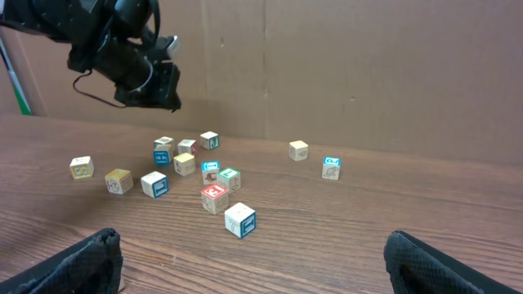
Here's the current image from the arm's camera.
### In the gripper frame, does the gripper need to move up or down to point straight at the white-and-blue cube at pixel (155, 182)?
down

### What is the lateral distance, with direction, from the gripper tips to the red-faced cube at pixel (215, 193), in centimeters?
7 left

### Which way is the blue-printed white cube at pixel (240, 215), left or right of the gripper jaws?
left

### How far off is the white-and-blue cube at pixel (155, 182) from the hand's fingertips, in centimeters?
37

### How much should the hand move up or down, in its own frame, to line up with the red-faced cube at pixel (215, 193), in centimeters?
16 down

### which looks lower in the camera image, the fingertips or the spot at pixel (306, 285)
the spot at pixel (306, 285)

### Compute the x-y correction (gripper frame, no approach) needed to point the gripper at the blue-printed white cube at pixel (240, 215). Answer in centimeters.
3 left, 16 down

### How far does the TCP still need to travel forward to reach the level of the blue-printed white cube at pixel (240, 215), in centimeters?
21

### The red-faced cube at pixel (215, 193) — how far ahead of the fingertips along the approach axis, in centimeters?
26

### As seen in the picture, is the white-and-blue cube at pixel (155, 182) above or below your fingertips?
above

